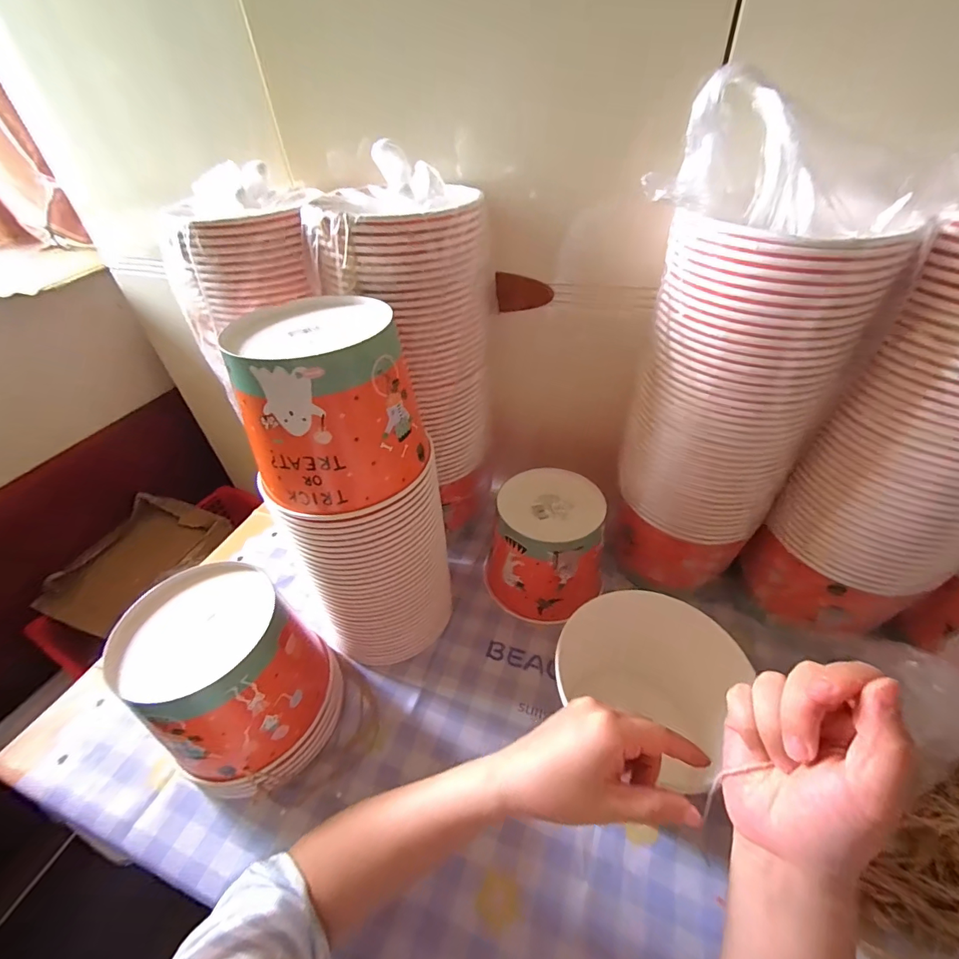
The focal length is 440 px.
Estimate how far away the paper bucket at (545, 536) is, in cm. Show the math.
Endpoints: (545, 468), (545, 624)
Physical size: about 20.0 cm
Apparent size = 624 - 468 = 156 px
Distance = focal length * physical size / apparent size = 440 * 20.0 / 156 = 56.4 cm
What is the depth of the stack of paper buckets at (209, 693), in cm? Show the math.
Endpoints: (149, 589), (307, 765)
Physical size: about 22.6 cm
Apparent size = sqrt((307 - 149)^2 + (765 - 589)^2) = 237 px
Distance = focal length * physical size / apparent size = 440 * 22.6 / 237 = 42.0 cm
